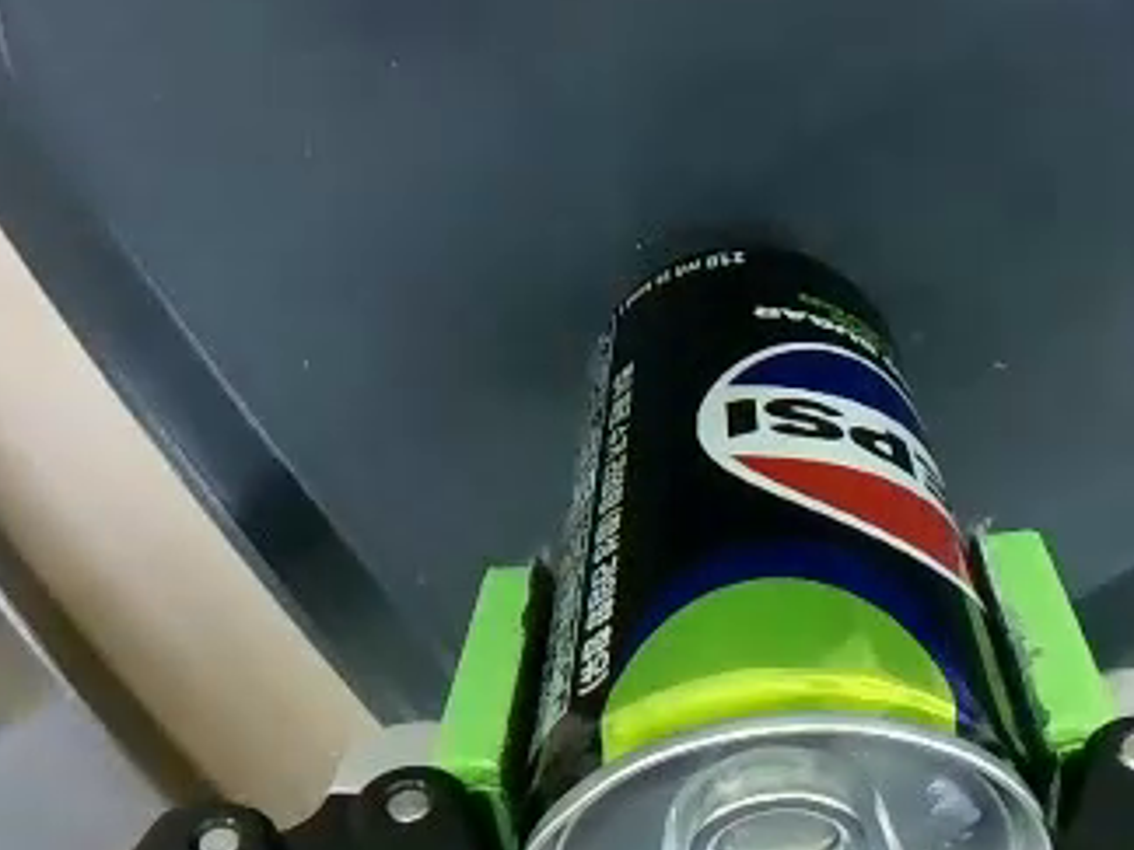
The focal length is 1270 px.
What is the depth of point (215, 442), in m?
0.24
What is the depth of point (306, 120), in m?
0.22
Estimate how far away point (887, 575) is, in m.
0.12
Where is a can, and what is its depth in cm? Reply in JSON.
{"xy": [792, 830], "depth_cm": 10.4}
